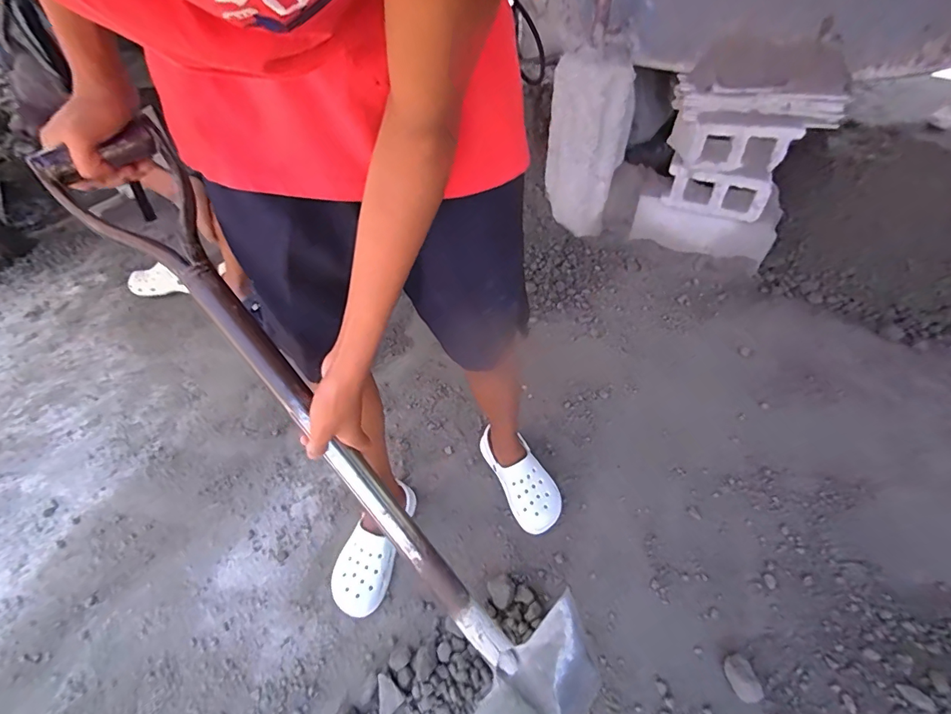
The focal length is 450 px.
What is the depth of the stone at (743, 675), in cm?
72.6
